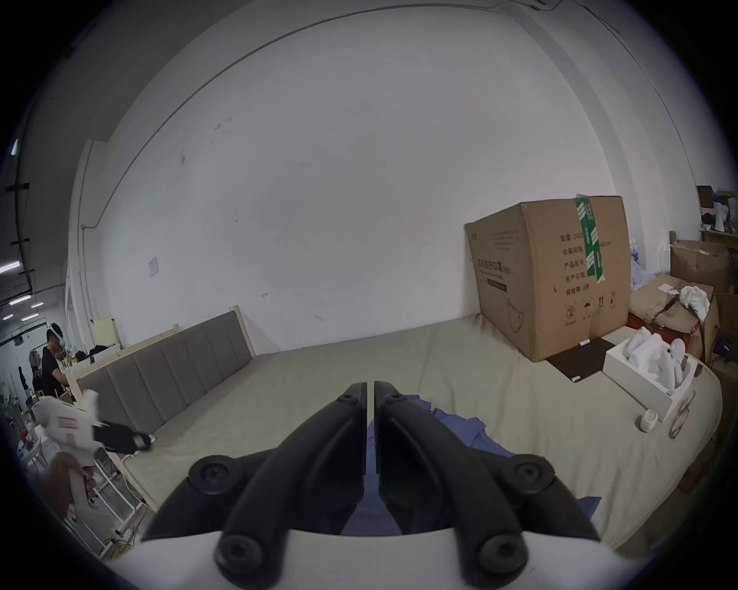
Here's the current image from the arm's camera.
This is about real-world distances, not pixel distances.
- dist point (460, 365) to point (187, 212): 2.114 m
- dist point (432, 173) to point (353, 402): 1.234 m
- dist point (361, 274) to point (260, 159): 1.029 m
